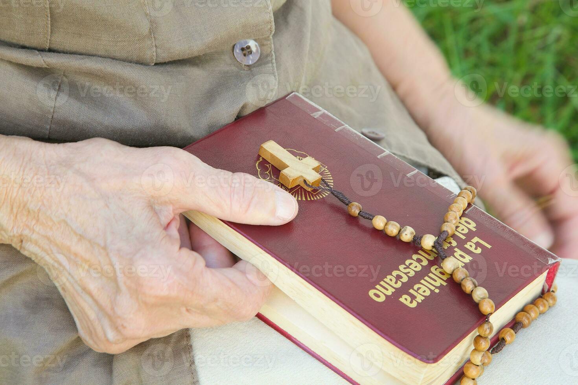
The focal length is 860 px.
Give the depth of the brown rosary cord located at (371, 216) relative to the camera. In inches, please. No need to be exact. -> 16in
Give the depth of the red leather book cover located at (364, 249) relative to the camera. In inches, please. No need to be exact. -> 16in
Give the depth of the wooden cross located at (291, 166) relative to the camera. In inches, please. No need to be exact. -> 16in
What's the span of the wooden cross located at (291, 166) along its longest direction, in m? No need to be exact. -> 0.03m
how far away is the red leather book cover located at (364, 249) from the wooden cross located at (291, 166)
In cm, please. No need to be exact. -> 6cm
